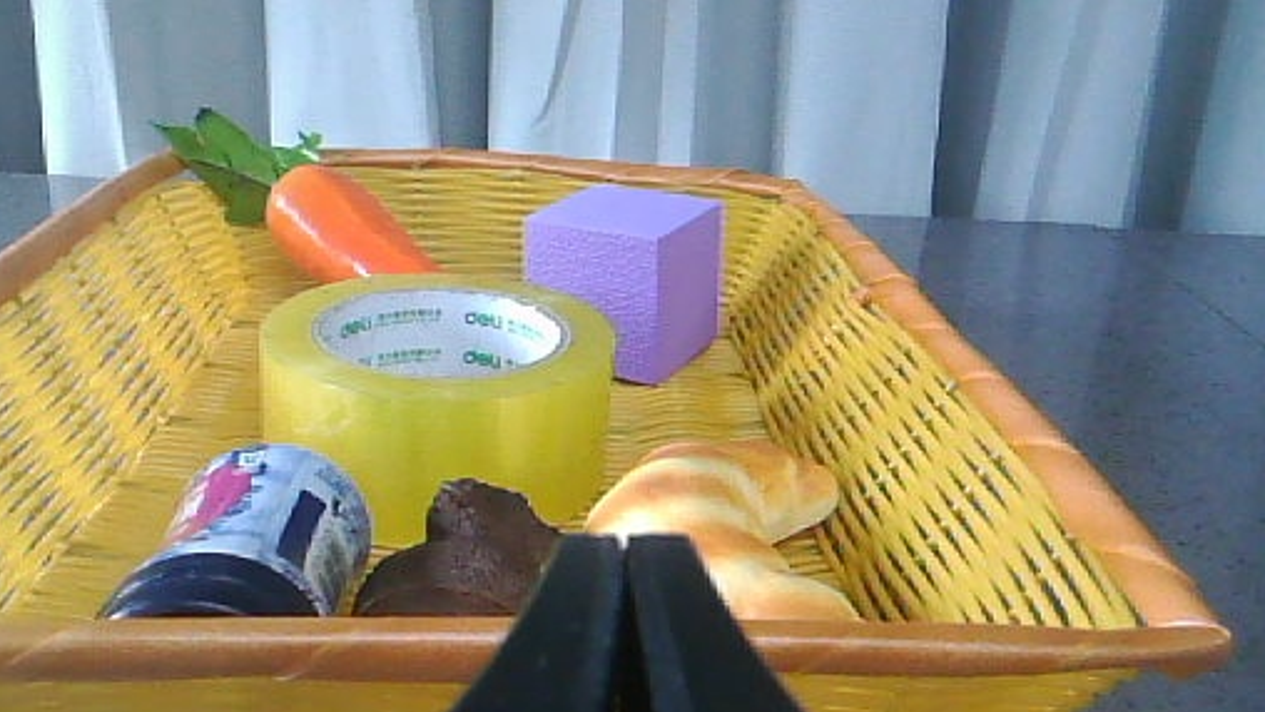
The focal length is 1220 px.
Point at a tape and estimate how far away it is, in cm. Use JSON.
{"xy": [437, 392], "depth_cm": 34.4}
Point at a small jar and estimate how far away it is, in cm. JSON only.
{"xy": [245, 536], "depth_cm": 26.3}
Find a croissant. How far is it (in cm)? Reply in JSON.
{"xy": [710, 506], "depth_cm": 31.2}
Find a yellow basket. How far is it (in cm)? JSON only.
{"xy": [1029, 456], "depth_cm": 29.9}
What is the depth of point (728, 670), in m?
0.09
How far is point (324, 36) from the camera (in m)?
0.72
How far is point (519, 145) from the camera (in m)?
0.74
